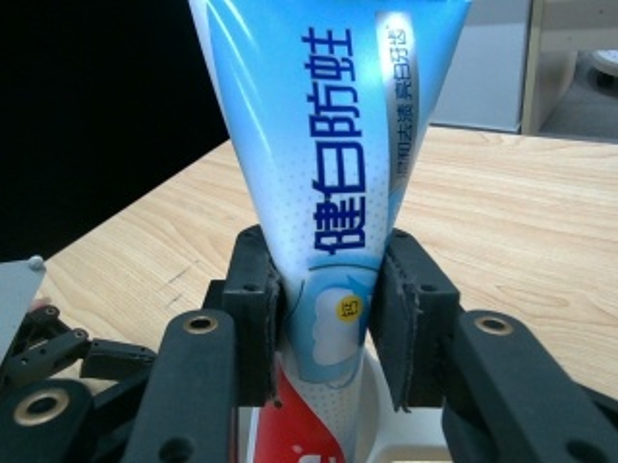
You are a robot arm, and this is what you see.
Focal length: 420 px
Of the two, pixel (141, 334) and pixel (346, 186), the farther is pixel (141, 334).
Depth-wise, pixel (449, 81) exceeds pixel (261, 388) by 134.8 cm.
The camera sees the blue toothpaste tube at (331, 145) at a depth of 8.0 cm.
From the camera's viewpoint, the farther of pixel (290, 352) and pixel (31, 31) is pixel (31, 31).
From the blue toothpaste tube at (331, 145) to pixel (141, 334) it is 24.8 cm.
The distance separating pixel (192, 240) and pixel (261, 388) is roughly 29.6 cm.
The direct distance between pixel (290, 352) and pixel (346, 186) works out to 3.7 cm.
